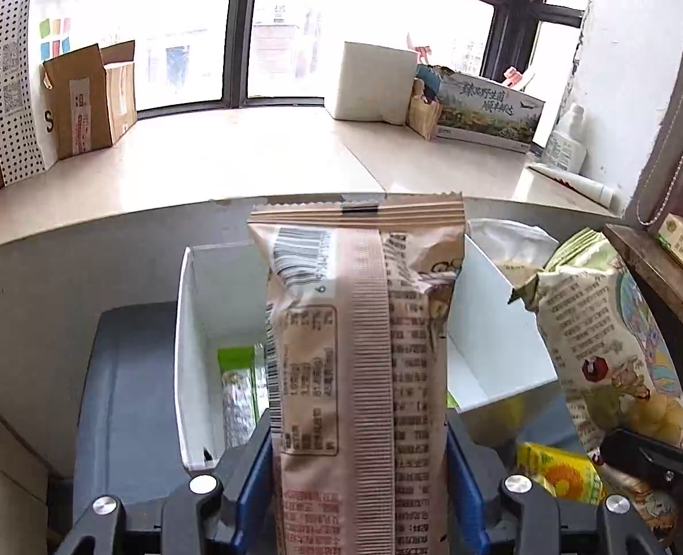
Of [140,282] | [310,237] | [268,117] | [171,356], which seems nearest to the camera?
[310,237]

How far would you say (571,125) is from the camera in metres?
0.620

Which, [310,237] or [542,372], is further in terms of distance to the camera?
[542,372]

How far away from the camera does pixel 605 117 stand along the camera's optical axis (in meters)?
0.559

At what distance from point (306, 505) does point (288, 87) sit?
0.940m

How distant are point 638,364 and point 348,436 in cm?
13.4

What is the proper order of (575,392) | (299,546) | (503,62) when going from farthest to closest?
(503,62), (575,392), (299,546)

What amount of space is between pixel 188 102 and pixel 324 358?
904mm

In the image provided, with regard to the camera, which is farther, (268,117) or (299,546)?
(268,117)

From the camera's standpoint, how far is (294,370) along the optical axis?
0.085 meters

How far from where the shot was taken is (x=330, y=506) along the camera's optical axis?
0.238ft

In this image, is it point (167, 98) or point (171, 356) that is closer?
point (171, 356)

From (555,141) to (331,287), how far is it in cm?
81.5

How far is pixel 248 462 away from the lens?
0.081 metres

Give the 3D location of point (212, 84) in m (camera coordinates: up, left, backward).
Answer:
(0.493, 0.325, -0.752)

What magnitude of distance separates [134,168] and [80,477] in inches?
16.10

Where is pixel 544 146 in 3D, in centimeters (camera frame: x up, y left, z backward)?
(35.7, -51.4, -76.4)

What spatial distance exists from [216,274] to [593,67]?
877 mm

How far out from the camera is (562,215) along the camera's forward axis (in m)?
0.515

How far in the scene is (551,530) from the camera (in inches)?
2.01

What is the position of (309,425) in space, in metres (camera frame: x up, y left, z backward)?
(-0.036, 0.008, -0.080)

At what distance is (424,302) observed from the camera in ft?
0.304

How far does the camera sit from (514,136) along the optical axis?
742 mm
